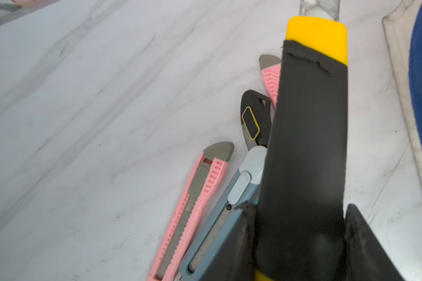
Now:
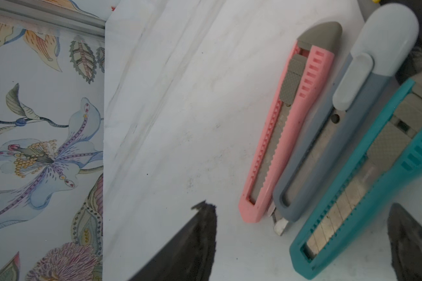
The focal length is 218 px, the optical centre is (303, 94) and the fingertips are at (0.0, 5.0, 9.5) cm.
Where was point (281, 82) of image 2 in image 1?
[190, 182]
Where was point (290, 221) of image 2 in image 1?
out of view
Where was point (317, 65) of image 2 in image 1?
[217, 170]
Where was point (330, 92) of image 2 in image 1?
[226, 191]
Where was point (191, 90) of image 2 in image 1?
[81, 181]
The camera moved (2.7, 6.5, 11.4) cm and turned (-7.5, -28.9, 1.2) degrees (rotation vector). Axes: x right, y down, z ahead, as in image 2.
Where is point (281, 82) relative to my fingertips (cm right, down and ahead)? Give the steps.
In image 1: (190, 182)
Lens distortion: small, but non-square pixels can throw off triangulation
Depth: about 16.5 cm
Right of the camera = (x - centre x) * depth / focal length = (281 - 303) * 16.5 / 218 = -1.7 cm
Down from the camera = (y - centre y) * depth / focal length = (82 - 94) * 16.5 / 218 = -0.9 cm
Offset = (right, down, depth) - fingertips = (-1.7, -0.9, 16.5) - (0.0, 5.0, 9.5) = (-1.7, -5.9, 7.0) cm
Is that point where the fingertips would close? no
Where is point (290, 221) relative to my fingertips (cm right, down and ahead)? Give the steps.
In image 1: out of view, so can't triangulate
Depth: about 15.2 cm
Right of the camera: about -0.8 cm
Down from the camera: about 8.3 cm
Offset = (right, down, depth) - fingertips = (-0.8, 8.3, 15.2) - (0.0, 5.0, 9.5) = (-0.8, 3.3, 5.7) cm
Is that point where the fingertips would close? no
